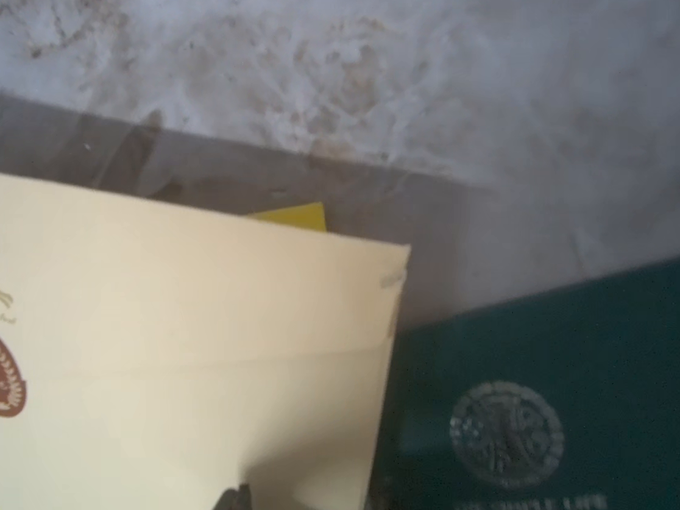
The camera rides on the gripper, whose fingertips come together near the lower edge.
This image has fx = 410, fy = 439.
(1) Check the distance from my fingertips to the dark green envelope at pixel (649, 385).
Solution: 72 millimeters
